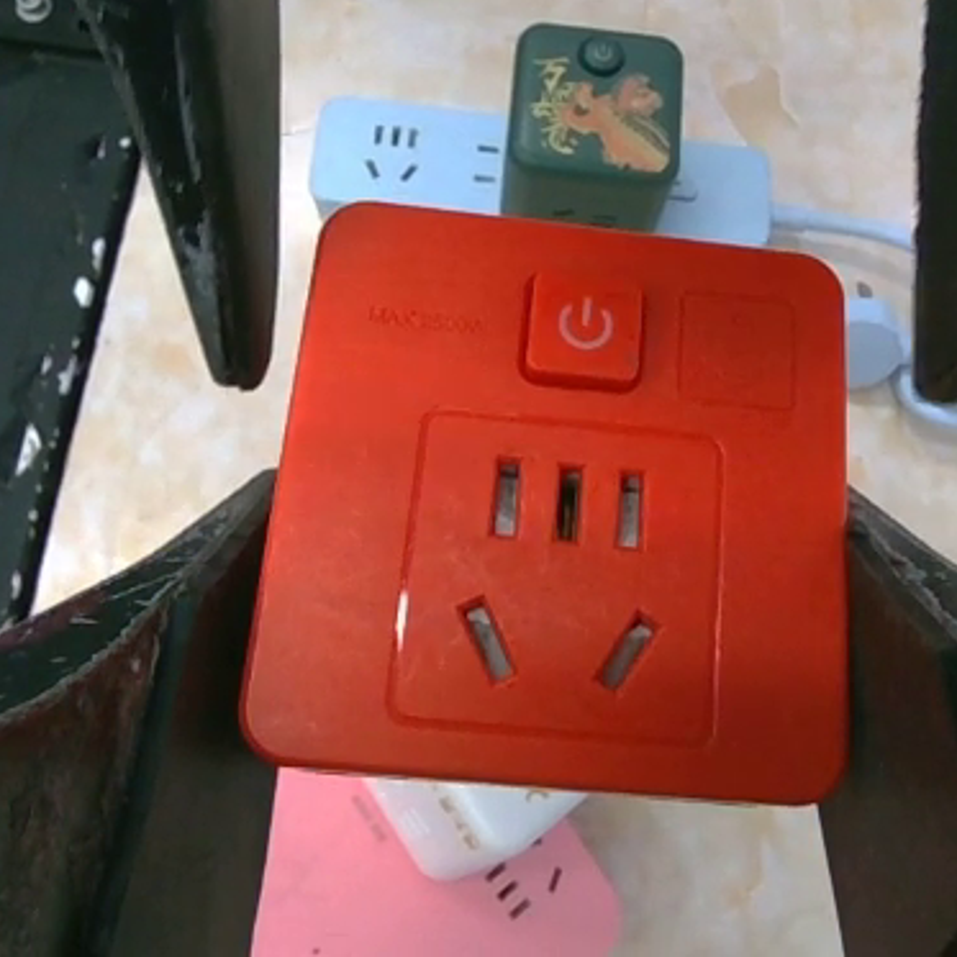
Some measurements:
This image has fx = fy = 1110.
Measured from the camera, the red cube socket at [555, 583] is 109 mm away.
The red cube socket at [555, 583] is approximately 58 mm in width.
Looking through the camera, the dark green cube at [593, 116] is about 362 mm away.
